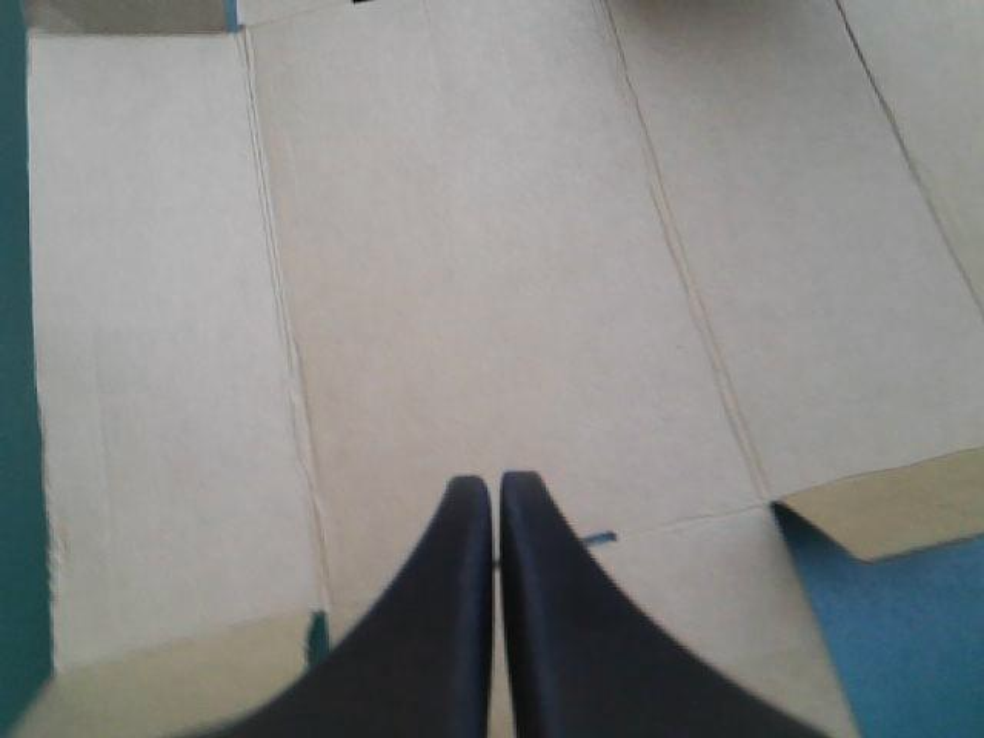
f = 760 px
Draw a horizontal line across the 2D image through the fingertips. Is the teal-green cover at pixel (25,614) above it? no
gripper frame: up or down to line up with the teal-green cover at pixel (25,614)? down
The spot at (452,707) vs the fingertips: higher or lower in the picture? lower
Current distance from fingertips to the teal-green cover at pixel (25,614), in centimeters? 27.9 cm
